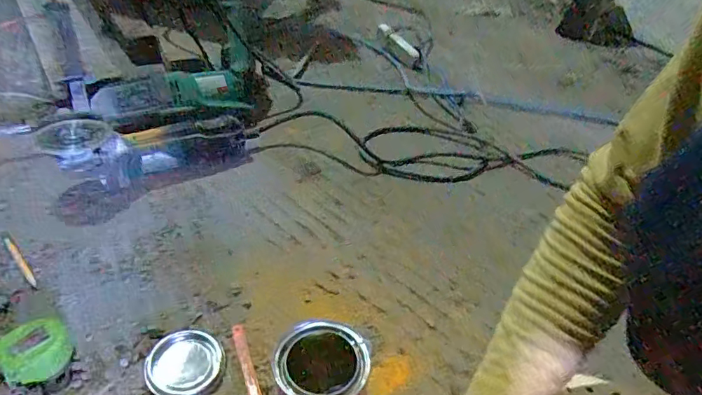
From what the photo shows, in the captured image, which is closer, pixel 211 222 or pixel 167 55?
pixel 211 222

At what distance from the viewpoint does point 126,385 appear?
1.586 ft

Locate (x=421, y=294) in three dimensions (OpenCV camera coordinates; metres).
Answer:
(0.089, 0.123, 0.613)

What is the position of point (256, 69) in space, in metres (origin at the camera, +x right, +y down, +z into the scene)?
(-0.181, -0.246, 0.907)

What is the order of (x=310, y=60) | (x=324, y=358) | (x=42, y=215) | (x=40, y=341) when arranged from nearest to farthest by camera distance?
(x=324, y=358) < (x=40, y=341) < (x=42, y=215) < (x=310, y=60)

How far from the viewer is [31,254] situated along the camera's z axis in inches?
24.29

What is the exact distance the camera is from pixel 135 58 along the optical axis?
3.769ft

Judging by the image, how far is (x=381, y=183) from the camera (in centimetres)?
81.1

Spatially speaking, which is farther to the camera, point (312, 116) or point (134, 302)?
point (312, 116)

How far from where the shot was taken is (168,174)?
0.718 m

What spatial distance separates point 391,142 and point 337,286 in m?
0.344

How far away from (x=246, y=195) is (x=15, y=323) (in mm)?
332

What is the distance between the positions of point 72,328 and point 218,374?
6.76 inches

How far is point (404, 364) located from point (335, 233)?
226 mm

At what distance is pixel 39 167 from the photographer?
2.197 ft

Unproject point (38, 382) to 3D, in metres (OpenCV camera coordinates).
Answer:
(-0.309, 0.183, 0.474)

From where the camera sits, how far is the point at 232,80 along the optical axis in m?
0.891

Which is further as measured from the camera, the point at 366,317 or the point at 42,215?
the point at 42,215

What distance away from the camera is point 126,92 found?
792mm

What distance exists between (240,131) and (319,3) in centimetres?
47.1

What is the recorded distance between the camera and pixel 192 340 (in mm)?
524

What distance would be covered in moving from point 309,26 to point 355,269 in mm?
589

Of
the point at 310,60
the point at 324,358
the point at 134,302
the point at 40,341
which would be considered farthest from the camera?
the point at 310,60
